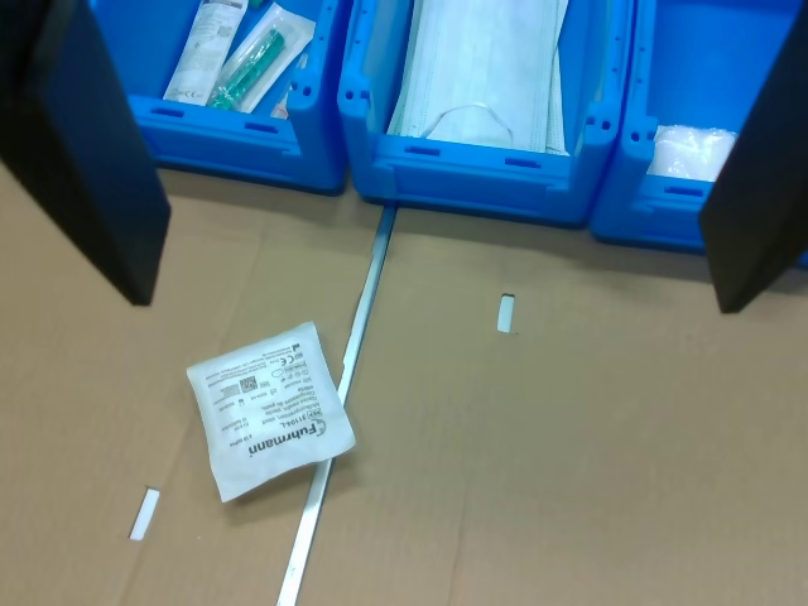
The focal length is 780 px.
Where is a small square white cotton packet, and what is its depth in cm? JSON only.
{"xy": [270, 410], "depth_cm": 40.9}
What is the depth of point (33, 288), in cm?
48.5
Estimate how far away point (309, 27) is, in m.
0.572
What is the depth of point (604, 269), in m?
0.488
